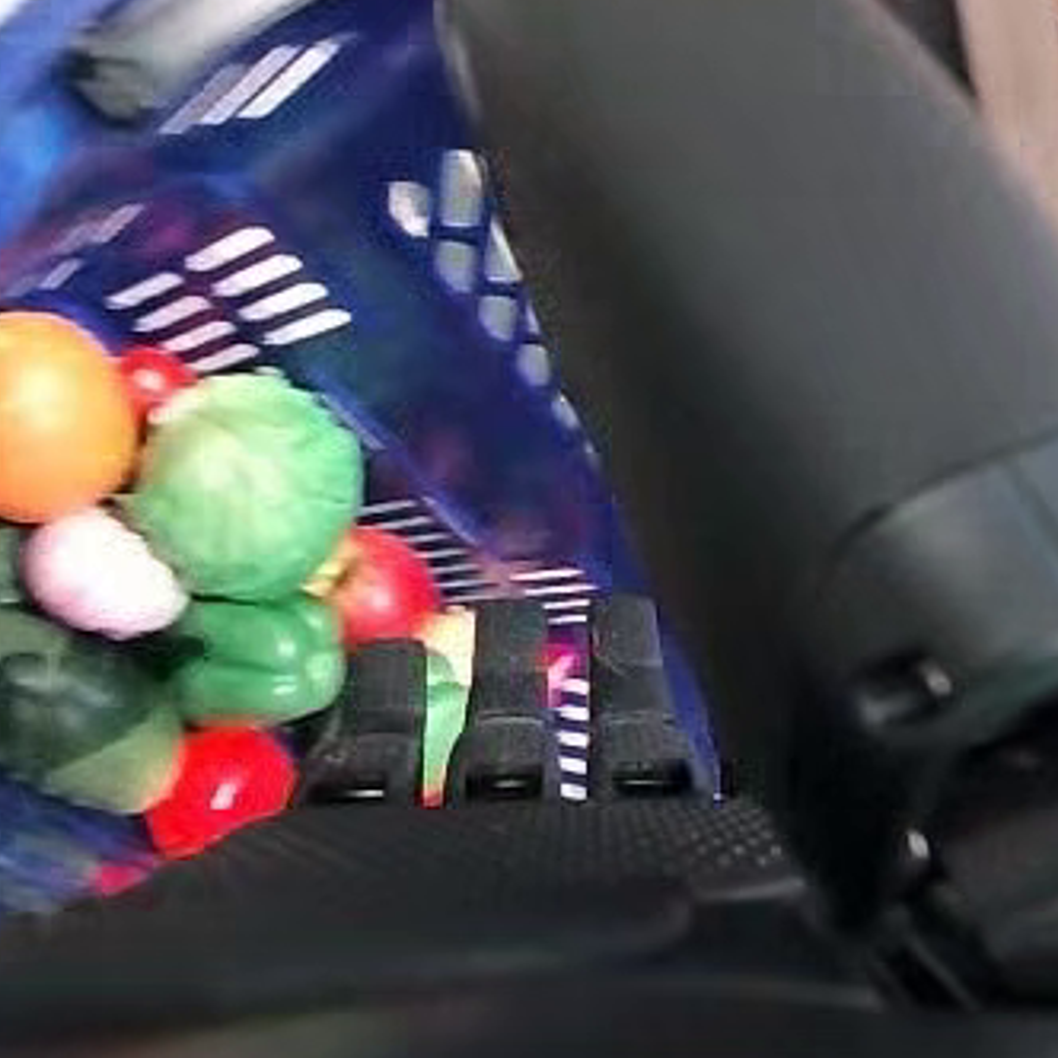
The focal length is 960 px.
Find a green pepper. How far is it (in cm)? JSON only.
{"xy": [49, 699], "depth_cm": 39.1}
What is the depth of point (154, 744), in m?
0.422
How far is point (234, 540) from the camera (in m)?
0.402
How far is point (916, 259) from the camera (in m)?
0.060
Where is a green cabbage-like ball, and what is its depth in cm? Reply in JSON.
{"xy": [246, 492], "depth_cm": 40.0}
